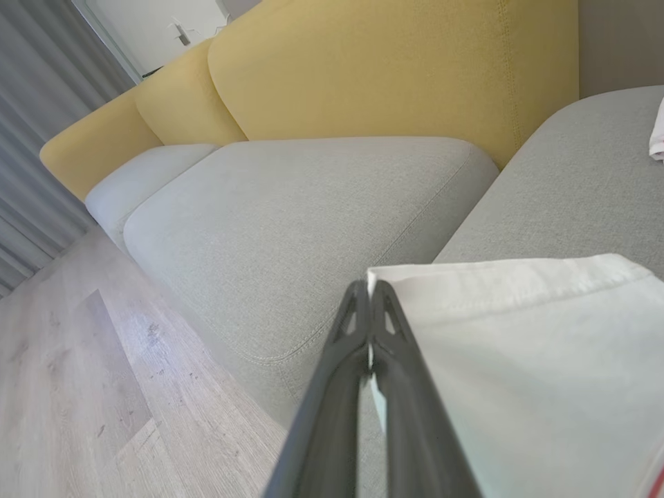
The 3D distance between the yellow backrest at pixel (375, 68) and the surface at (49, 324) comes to 204.4cm.
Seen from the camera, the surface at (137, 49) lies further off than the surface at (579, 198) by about 202.6cm.
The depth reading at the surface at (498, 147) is 61.8cm.
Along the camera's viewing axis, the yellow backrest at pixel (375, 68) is 70.5cm out.
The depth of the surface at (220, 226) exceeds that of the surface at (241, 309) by 21.2cm.
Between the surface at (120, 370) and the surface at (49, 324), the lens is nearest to the surface at (120, 370).
